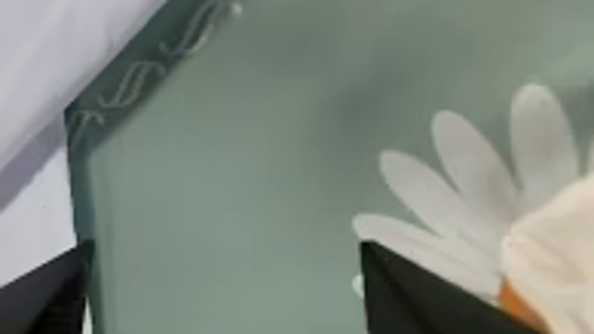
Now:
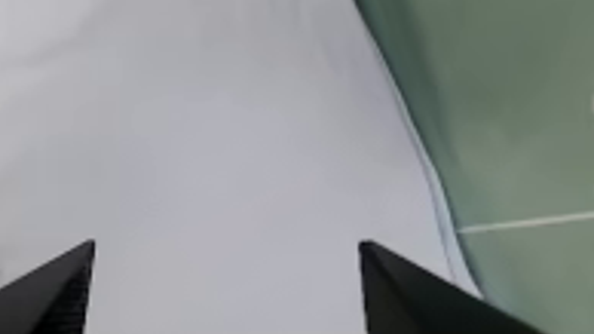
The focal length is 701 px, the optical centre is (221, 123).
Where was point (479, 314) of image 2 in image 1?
on the gripper
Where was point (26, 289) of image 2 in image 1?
on the gripper
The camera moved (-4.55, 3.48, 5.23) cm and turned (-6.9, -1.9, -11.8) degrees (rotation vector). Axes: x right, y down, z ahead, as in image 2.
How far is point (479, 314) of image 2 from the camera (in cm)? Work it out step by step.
Match in image 1: it moves with the camera, so can't triangulate
Depth by eye ~ 14.4 cm
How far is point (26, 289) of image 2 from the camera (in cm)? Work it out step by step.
Match in image 1: it moves with the camera, so can't triangulate
Depth by eye ~ 15.7 cm
